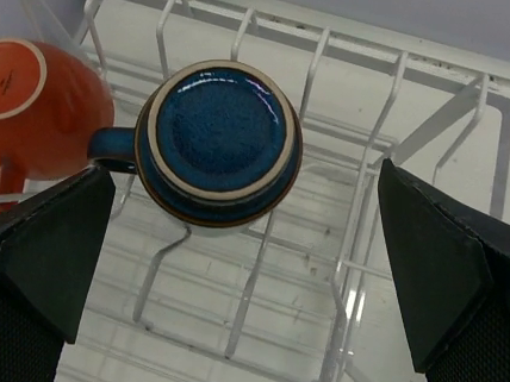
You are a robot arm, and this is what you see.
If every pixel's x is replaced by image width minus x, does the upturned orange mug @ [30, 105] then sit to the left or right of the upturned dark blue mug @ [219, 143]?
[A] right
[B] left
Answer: [A] right
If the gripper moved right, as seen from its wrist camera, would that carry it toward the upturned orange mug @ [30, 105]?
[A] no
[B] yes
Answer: [A] no
